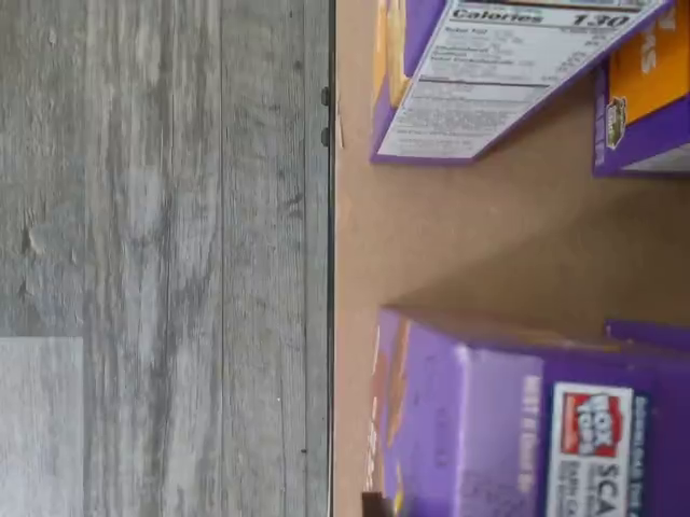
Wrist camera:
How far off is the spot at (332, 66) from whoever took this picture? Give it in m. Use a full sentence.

Looking through the camera, the spot at (332, 66) is about 0.312 m away.

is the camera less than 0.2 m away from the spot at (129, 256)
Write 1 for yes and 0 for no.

0

